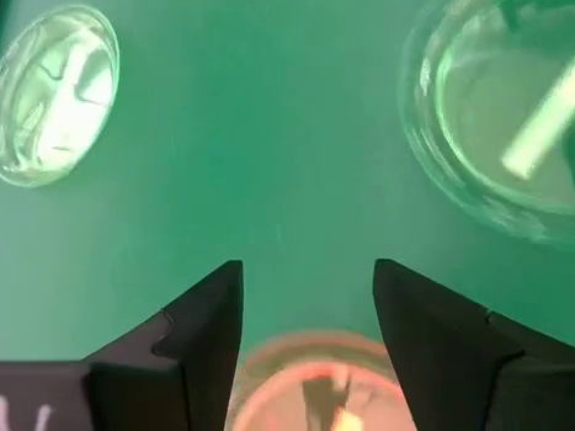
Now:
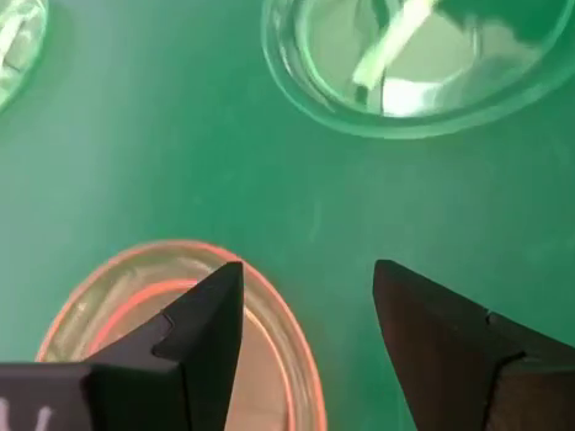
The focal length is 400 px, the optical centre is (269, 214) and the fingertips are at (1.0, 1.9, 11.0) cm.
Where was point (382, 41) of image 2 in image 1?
[535, 125]
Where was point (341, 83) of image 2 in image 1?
[487, 164]
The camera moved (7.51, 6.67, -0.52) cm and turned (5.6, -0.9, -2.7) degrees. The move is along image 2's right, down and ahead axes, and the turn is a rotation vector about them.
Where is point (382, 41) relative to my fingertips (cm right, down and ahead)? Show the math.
In image 1: (535, 125)
Lens distortion: small
With the camera's turn undone = (535, 125) rotated by (-5.6, 0.9, 2.7) degrees = (543, 177)
Disparity in x = 543 - 382 = 161 px
Pixels from centre = 543 - 269 = 274 px
Depth = (focal length * move right - pixels from centre * move ahead) / disparity = (400 * 7.51 - 274 * (-0.52)) / 161 = (3004 - (-142.48)) / 161 = 3146.48 / 161 = 19.5 cm
Right of the camera = (x - centre x) * depth / focal length = (382 - 269) * 19.5 / 400 = 5.5 cm
Down from the camera = (y - centre y) * depth / focal length = (41 - 214) * 19.5 / 400 = -8.4 cm
Offset = (right, down, depth) - fingertips = (5.5, -8.4, 19.5) - (1.0, 1.9, 11.0) = (4.5, -10.3, 8.5) cm
Between the fingers? no
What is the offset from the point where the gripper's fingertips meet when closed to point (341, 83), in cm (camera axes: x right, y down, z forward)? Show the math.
In image 1: (487, 164)
Lens distortion: small
With the camera's turn undone = (487, 164) rotated by (-5.6, 0.9, 2.7) degrees = (495, 214)
Disparity in x = 495 - 341 = 154 px
Pixels from centre = 495 - 269 = 226 px
Depth = (focal length * move right - pixels from centre * move ahead) / disparity = (400 * 7.51 - 226 * (-0.52)) / 154 = (3004 - (-117.52)) / 154 = 3121.52 / 154 = 20.3 cm
Right of the camera = (x - centre x) * depth / focal length = (341 - 269) * 20.3 / 400 = 3.7 cm
Down from the camera = (y - centre y) * depth / focal length = (83 - 214) * 20.3 / 400 = -6.6 cm
Offset = (right, down, depth) - fingertips = (3.7, -6.6, 20.3) - (1.0, 1.9, 11.0) = (2.7, -8.5, 9.3) cm
Between the fingers? no
